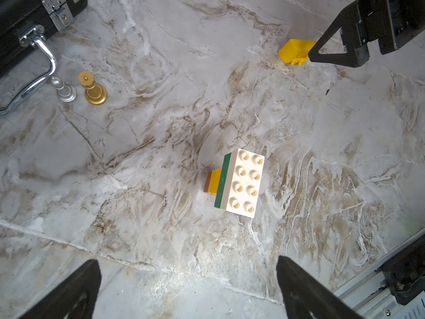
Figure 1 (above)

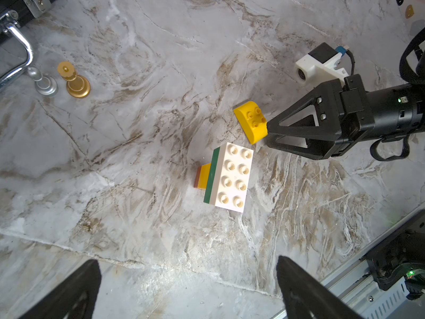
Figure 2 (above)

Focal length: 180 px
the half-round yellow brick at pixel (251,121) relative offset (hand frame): right by 0.10 m / up by 0.02 m / forward by 0.22 m
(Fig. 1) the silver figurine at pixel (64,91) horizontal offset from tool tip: left by 0.17 m
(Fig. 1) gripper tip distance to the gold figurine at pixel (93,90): 0.24 m
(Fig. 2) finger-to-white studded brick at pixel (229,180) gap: 0.10 m
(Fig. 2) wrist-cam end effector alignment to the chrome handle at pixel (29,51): left by 0.20 m / up by 0.11 m
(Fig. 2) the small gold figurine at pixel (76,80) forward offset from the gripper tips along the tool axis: 0.18 m
